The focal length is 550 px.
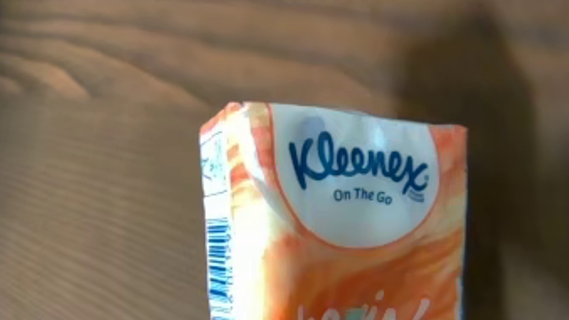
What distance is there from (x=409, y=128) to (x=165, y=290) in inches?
5.18

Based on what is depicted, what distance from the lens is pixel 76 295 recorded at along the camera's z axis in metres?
0.236

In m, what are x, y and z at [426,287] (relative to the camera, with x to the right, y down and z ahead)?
(0.027, 0.024, 0.102)

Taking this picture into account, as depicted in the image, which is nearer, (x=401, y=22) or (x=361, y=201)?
(x=361, y=201)

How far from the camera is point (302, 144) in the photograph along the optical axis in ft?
0.299

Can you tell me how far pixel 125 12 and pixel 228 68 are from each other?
6.8 cm

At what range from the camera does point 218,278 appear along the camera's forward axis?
96 millimetres

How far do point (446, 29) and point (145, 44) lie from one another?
0.124m

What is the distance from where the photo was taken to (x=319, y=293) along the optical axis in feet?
0.297

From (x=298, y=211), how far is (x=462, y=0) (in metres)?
0.082

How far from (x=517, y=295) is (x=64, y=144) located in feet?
0.666

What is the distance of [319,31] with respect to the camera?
0.168 metres

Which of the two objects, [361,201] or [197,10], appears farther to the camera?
[197,10]

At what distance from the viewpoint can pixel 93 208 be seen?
0.233 m

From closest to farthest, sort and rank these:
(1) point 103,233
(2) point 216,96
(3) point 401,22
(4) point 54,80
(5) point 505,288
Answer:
1. (5) point 505,288
2. (3) point 401,22
3. (2) point 216,96
4. (1) point 103,233
5. (4) point 54,80

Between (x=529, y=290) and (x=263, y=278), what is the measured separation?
7.0 cm

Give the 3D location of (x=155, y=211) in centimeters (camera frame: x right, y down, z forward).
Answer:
(-4.9, 2.0, 20.7)

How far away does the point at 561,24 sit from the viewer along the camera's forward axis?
12.6 cm

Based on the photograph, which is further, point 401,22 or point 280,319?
point 401,22

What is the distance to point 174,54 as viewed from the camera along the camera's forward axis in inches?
8.18

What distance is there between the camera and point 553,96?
0.412 feet

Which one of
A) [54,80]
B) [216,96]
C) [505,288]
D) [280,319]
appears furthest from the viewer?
[54,80]

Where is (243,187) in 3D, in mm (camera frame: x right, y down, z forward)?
(-7, 5, 89)
